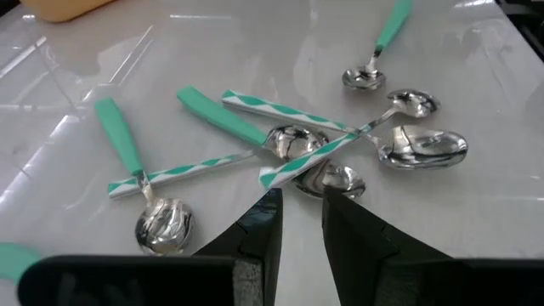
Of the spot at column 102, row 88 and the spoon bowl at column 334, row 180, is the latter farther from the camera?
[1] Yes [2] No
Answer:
2
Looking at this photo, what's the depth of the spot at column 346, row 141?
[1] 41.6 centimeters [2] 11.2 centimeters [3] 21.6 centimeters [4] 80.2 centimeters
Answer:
3
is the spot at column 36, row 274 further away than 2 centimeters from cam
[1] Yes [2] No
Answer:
1
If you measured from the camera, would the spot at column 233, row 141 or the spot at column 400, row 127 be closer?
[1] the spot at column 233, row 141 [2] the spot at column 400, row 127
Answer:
2
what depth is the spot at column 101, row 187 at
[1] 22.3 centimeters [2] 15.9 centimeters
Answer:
1
